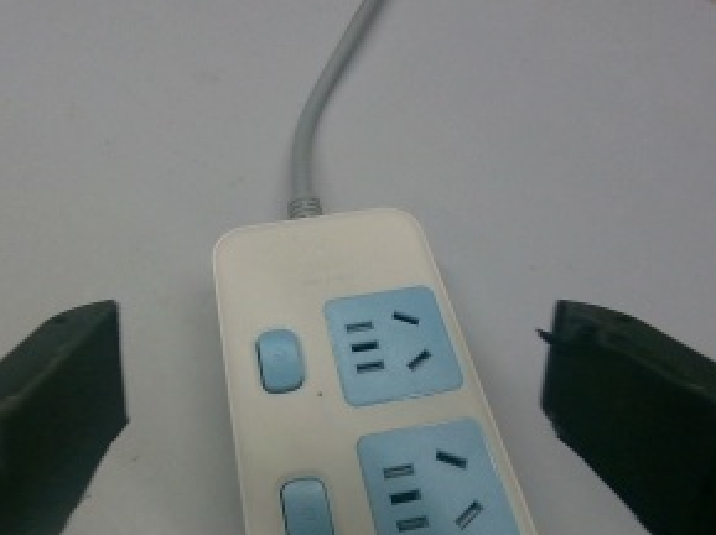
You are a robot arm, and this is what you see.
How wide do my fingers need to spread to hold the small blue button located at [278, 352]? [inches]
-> 0.4in.
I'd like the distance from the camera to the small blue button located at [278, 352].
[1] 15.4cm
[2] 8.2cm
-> 1
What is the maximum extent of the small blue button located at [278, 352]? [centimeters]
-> 1.9cm.
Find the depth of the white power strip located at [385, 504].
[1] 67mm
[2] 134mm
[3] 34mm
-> 2
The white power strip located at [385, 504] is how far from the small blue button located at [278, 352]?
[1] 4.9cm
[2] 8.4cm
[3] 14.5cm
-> 1
